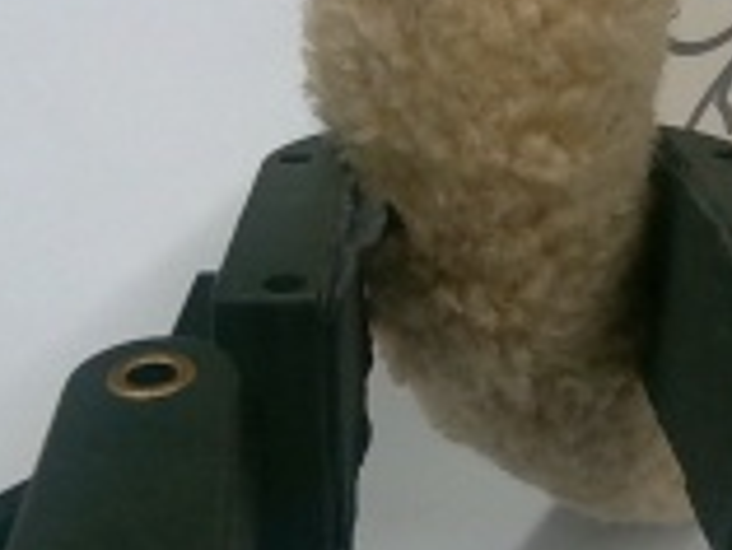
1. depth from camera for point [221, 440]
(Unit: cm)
7.0 cm
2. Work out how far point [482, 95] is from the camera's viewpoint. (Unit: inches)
3.2 in
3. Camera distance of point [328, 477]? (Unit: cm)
8.3 cm
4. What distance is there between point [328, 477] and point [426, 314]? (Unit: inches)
0.8 in
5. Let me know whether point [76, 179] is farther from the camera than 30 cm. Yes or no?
no
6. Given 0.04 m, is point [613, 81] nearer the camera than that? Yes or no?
no
